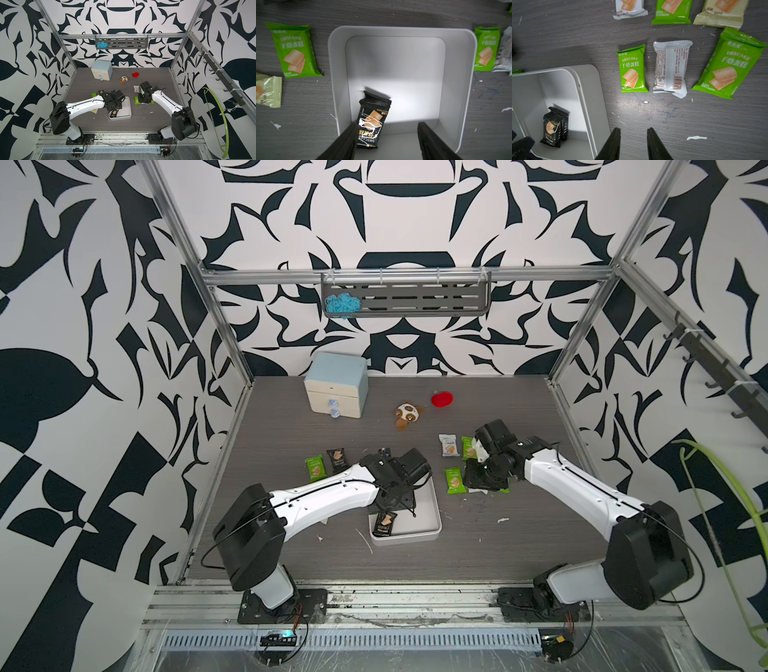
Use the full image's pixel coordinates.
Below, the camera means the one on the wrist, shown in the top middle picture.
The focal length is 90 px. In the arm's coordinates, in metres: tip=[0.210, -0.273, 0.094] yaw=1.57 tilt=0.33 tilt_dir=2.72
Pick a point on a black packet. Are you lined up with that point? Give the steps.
Black packet: pixel (372, 121)
Where the gripper would land: (380, 105)
Error right in the picture ≈ -0.014 m
Error up in the picture ≈ -0.024 m
Picture right, in the arm's axes = (cos(yaw), sin(yaw)) = (cos(1.57), sin(1.57)) = (0.001, 1.000)
Picture up, in the arm's axes = (-sin(yaw), cos(yaw)) = (-1.000, 0.001)
Move = error right × picture right + error up × picture up = -0.014 × (0.001, 1.000) + (-0.024) × (-1.000, 0.001) = (0.024, -0.014) m
New position = tip + move = (0.210, -0.273) + (0.024, -0.014) = (0.234, -0.287) m
Distance to move = √(0.024² + (-0.014)²) = 0.028 m
Lined up (within 0.02 m)? 0.028 ≥ 0.02, so no
